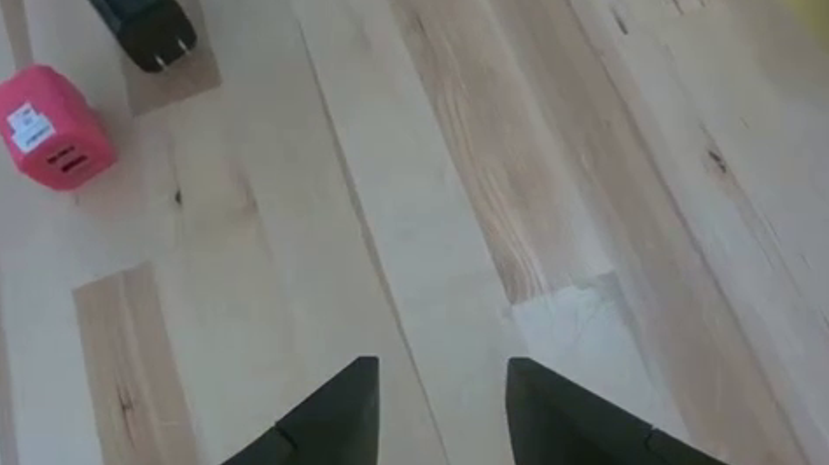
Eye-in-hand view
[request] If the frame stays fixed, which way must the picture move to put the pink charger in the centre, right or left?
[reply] Right.
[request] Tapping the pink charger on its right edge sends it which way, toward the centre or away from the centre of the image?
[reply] Away from the centre.
